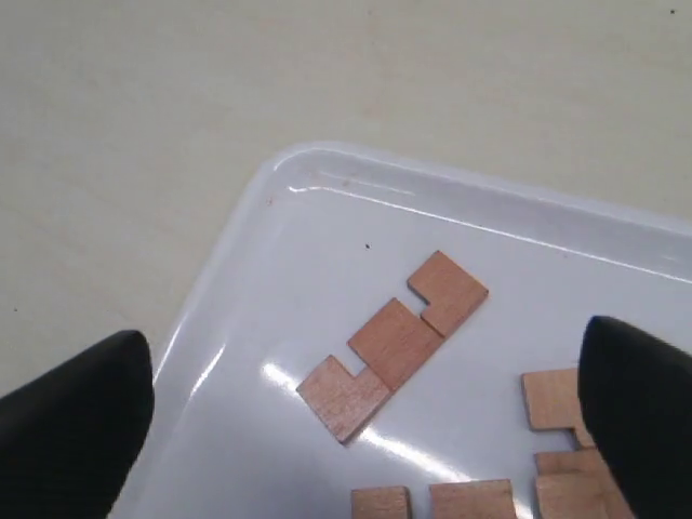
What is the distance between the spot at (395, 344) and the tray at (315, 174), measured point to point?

About 86 mm

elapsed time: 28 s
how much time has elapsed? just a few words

28 s

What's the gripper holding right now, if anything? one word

Nothing

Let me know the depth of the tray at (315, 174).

About 240 mm

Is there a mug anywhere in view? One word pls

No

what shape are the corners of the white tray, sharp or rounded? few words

Rounded corners

